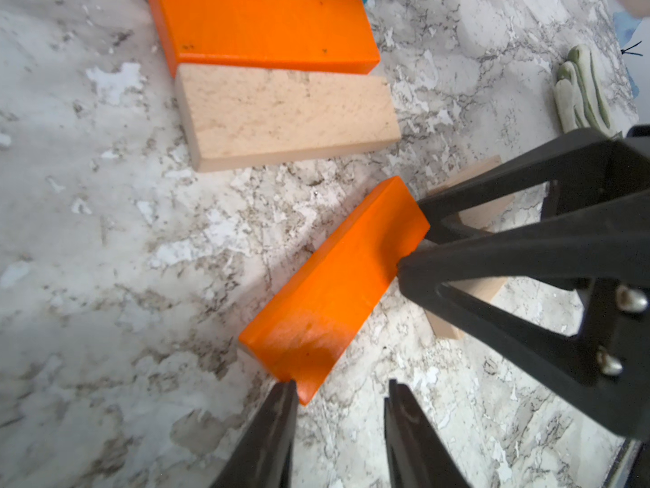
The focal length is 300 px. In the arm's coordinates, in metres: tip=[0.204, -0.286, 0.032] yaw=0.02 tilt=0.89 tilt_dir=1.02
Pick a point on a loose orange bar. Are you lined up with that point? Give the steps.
Loose orange bar: pixel (335, 276)
Where the gripper would land if lowered vertically: (328, 388)
Error right in the image ≈ 0.002 m
Error up in the image ≈ 0.034 m
Image right, in the arm's axes = (cos(yaw), sin(yaw)) = (cos(0.02), sin(0.02)) = (1.000, 0.020)
Image up, in the arm's axes = (-sin(yaw), cos(yaw)) = (-0.020, 1.000)
Move = error right · image right + error up · image up = 0.002 · (1.000, 0.020) + 0.034 · (-0.020, 1.000) = (0.001, 0.034) m
New position = tip + move = (0.204, -0.286) + (0.001, 0.034) = (0.205, -0.252) m
Length of the move = √(0.001² + 0.034²) = 0.034 m
Lined up (within 0.02 m)? 0.034 ≥ 0.02, so no
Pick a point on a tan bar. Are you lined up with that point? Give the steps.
Tan bar: pixel (289, 118)
Where the gripper would land if lowered vertically: (328, 388)
Error right in the image ≈ -0.017 m
Error up in the image ≈ 0.086 m
Image right, in the arm's axes = (cos(yaw), sin(yaw)) = (cos(0.02), sin(0.02)) = (1.000, 0.020)
Image up, in the arm's axes = (-sin(yaw), cos(yaw)) = (-0.020, 1.000)
Move = error right · image right + error up · image up = -0.017 · (1.000, 0.020) + 0.086 · (-0.020, 1.000) = (-0.019, 0.086) m
New position = tip + move = (0.204, -0.286) + (-0.019, 0.086) = (0.185, -0.200) m
Length of the move = √((-0.019)² + 0.086²) = 0.088 m
Lined up (within 0.02 m)? 0.088 ≥ 0.02, so no
